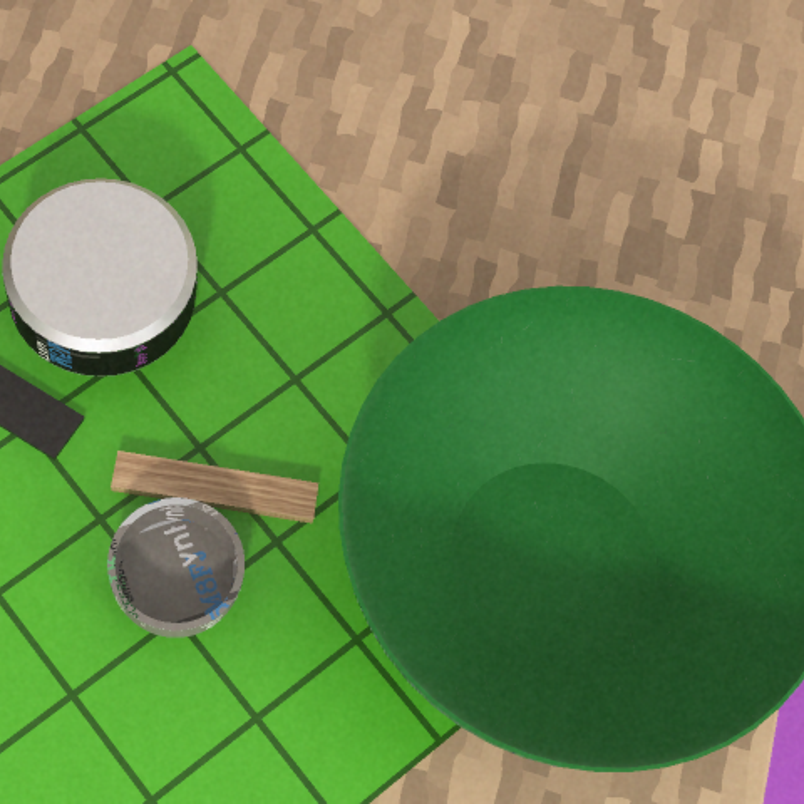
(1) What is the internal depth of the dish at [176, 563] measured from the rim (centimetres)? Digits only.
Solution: 1.7
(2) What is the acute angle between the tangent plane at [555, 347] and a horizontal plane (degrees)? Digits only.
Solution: 51
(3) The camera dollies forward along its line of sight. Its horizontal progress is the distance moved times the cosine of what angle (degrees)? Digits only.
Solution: 67
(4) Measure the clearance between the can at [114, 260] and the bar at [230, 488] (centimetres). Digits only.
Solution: 3.6
